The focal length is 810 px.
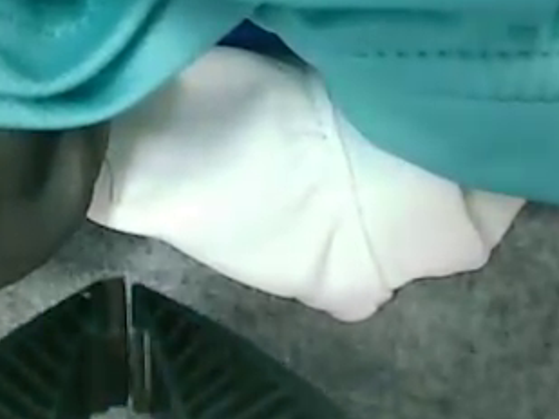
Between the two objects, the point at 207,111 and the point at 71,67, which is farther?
the point at 207,111

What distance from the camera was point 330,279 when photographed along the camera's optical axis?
0.15m

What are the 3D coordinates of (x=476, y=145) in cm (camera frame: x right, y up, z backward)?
(3.3, 1.1, -14.3)

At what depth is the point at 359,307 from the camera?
15.7cm

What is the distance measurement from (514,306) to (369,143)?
45 millimetres

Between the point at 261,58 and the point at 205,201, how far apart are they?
1.14 inches

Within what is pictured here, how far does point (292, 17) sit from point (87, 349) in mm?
63

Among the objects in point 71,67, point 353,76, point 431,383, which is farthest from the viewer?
point 431,383

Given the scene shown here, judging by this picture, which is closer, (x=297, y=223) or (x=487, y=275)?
(x=297, y=223)

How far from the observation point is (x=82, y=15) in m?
0.10

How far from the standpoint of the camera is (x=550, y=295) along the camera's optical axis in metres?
0.17

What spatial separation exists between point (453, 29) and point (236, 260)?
0.06m

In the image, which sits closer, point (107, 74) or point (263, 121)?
point (107, 74)

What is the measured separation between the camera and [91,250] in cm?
15.8

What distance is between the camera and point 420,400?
162 millimetres

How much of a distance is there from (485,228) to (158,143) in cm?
6.6

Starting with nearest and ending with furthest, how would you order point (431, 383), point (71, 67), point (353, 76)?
point (71, 67), point (353, 76), point (431, 383)

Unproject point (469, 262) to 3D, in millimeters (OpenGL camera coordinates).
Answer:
(36, -10, -164)

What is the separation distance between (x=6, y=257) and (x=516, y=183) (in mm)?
87

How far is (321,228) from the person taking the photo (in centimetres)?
15.0

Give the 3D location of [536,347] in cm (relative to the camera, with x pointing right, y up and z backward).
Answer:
(4.9, -2.6, -16.8)

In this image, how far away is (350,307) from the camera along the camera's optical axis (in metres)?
0.16

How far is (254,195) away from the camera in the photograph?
0.15 meters
